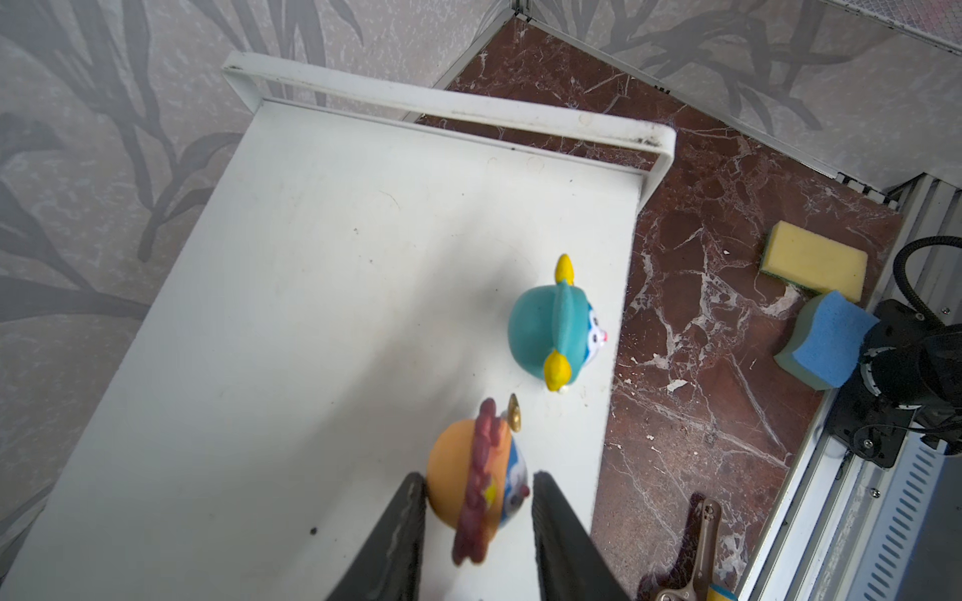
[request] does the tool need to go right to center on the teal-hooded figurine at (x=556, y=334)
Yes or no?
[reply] yes
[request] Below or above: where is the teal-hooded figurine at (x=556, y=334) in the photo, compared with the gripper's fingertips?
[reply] above
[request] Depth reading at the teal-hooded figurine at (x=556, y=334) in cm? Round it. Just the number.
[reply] 9
